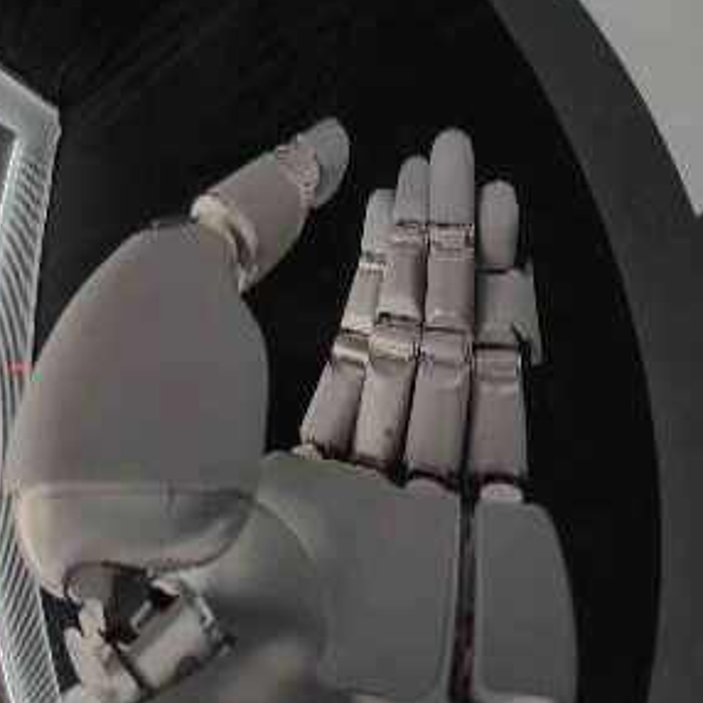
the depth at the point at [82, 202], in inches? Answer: 35.7 in
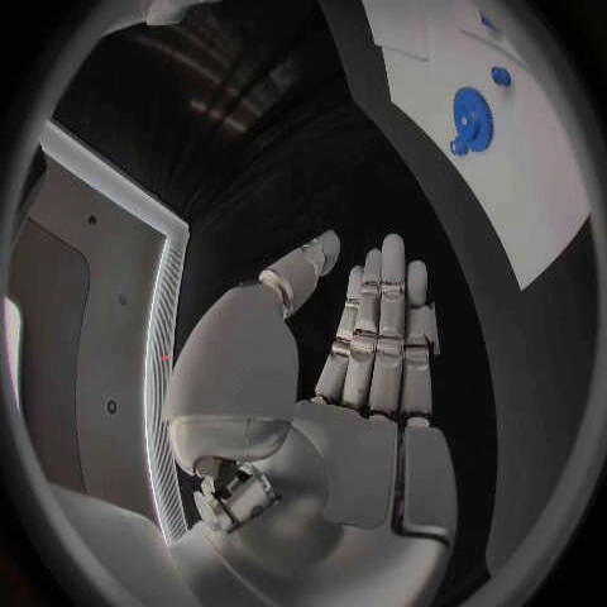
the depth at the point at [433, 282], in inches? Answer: 18.7 in
